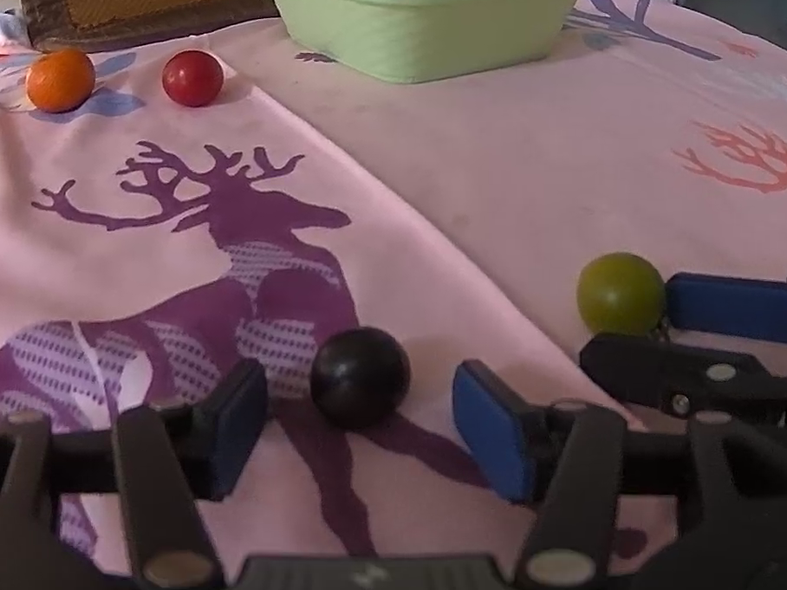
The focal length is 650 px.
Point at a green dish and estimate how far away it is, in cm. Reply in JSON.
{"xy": [424, 21], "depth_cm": 30.8}
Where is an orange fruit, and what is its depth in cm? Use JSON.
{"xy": [60, 80], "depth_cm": 29.7}
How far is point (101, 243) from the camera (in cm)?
21.2
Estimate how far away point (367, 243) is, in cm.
21.8
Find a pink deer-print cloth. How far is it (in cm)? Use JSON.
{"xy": [528, 151], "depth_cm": 28.1}
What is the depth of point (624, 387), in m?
0.158
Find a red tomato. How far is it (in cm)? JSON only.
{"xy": [191, 77], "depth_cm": 29.8}
